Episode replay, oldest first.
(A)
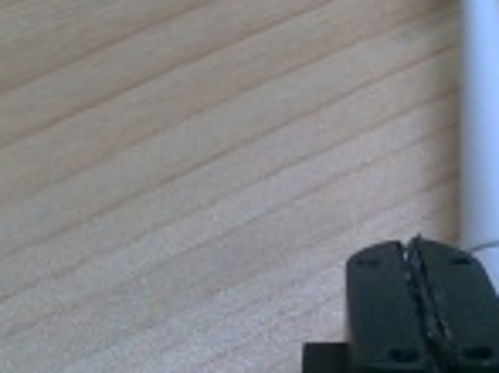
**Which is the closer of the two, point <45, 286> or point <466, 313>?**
Point <466, 313> is closer.

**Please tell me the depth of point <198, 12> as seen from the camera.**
About 150 mm from the camera.

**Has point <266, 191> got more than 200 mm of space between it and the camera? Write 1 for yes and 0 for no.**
0

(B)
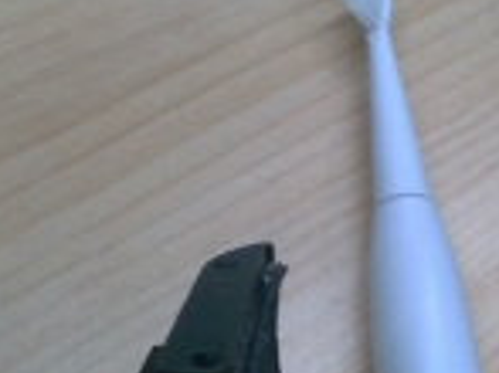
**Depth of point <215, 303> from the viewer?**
It's roughly 87 mm from the lens.

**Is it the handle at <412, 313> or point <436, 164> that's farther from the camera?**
That's point <436, 164>.

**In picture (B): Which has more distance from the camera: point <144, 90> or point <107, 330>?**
Point <144, 90>, it's more distant.

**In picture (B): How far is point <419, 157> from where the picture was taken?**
Close to 198 mm.

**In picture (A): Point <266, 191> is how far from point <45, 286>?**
Looks like 41 mm.

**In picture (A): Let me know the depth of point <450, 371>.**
Approximately 74 mm.

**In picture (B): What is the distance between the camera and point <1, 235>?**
That's 194 mm.

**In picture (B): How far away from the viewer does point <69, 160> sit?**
The depth is 205 mm.

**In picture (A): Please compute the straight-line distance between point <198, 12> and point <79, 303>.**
I'd say 62 mm.

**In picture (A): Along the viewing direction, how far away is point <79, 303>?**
Point <79, 303> sits about 124 mm away.

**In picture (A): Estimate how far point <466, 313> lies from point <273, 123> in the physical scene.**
It's about 67 mm.

